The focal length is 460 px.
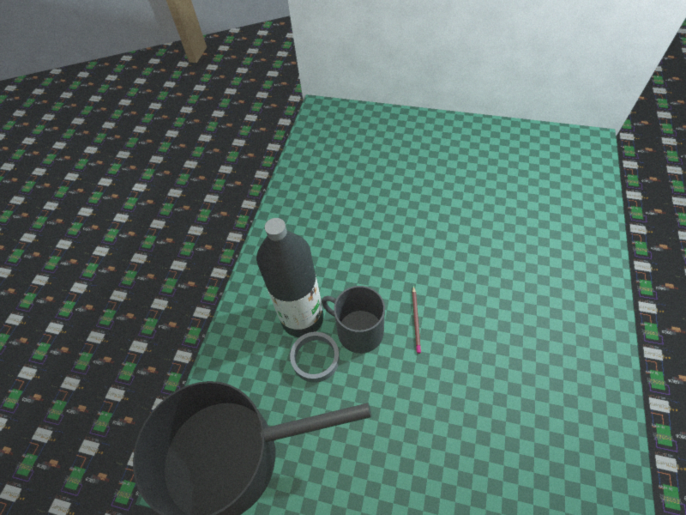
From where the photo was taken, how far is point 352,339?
83.7 centimetres

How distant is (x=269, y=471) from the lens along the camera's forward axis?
0.761m

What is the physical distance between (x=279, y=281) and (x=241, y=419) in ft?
0.935

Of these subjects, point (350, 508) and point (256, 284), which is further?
point (256, 284)

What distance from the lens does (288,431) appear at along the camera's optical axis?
704mm

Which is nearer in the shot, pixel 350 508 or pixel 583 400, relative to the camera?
pixel 350 508

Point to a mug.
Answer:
(358, 316)

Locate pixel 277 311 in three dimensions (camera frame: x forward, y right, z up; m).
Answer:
(0.848, -0.120, -0.098)

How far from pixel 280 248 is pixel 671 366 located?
5.432ft

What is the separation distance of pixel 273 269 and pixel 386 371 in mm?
313

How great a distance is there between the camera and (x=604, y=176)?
1.092m

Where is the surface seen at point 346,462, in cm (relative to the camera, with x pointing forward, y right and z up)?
(78.9, 0.5, -34.8)

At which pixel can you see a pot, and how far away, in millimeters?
(214,450), 806 millimeters

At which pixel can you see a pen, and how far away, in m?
(416, 321), 0.911 m

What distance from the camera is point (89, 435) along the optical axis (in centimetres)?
164.6

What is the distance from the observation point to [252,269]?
1.006 m

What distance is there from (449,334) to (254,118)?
1957mm

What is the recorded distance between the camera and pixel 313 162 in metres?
1.166

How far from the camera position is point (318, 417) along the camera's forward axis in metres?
0.704

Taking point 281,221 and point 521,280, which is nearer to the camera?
point 281,221
